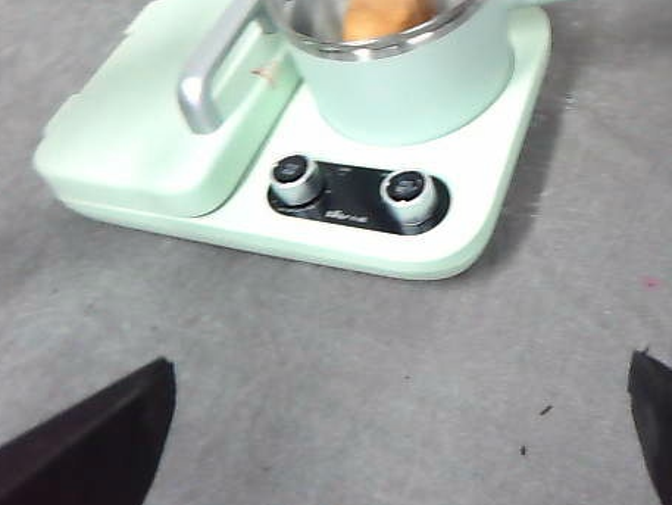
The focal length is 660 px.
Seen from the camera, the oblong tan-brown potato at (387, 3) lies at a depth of 16.6 inches.
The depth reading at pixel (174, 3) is 23.4 inches.
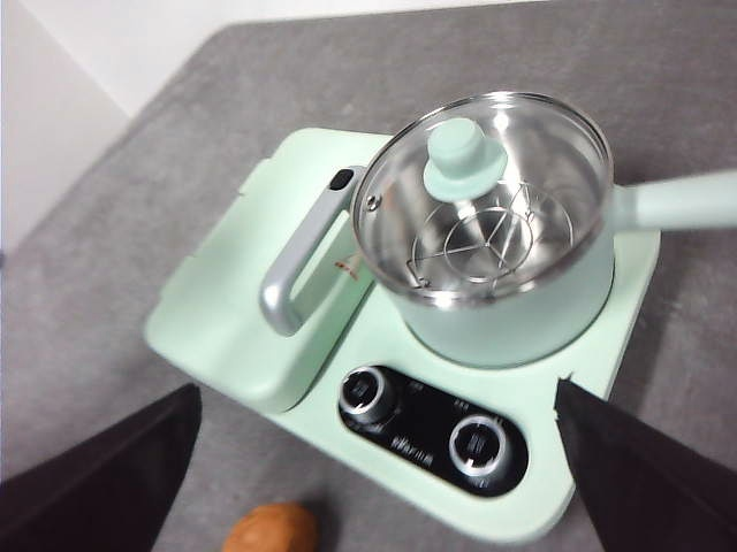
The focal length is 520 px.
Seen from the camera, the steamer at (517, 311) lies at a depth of 11.1 inches.
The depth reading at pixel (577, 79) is 21.2 inches.
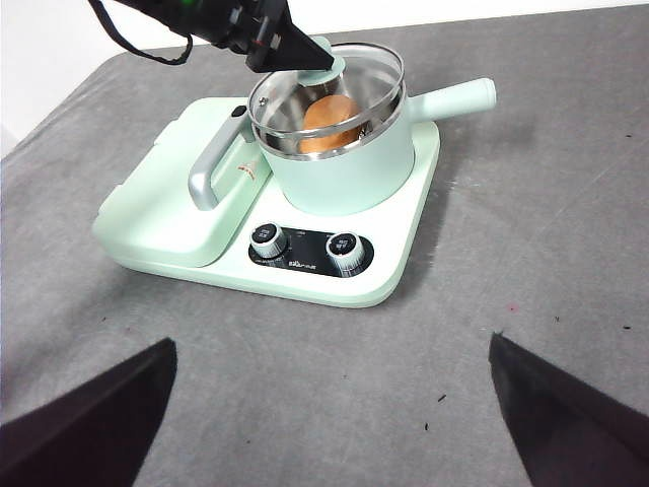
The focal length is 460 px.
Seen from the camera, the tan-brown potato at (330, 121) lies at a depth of 17.0 inches.
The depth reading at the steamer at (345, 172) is 16.8 inches.
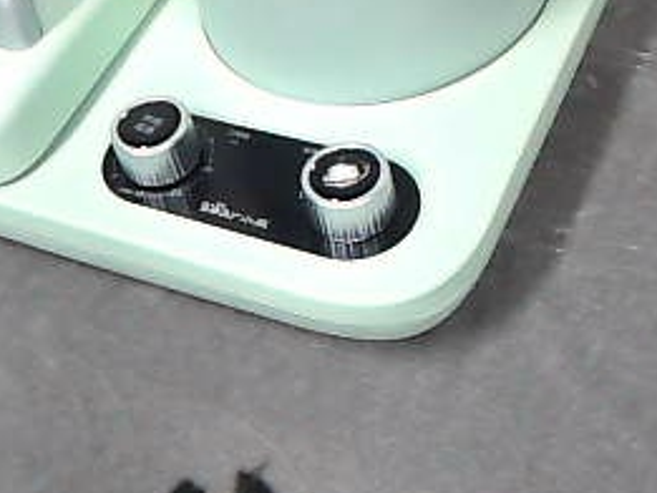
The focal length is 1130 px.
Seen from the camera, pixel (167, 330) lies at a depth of 18.7 inches.
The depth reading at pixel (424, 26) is 17.1 inches.
